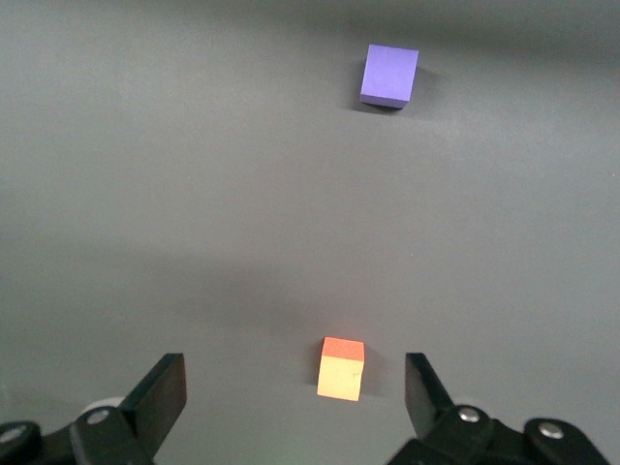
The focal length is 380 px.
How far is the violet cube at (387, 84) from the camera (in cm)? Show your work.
Real size ≈ 7.1 cm
Edges: (383, 107), (394, 48)
Apparent size = √((394 - 383)² + (107 - 48)²) = 60 px
Distance = focal length × real size / apparent size = 380 × 7.1 / 60 = 45.0 cm
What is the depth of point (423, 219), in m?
0.53
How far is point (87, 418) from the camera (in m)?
0.11
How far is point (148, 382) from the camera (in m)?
0.13
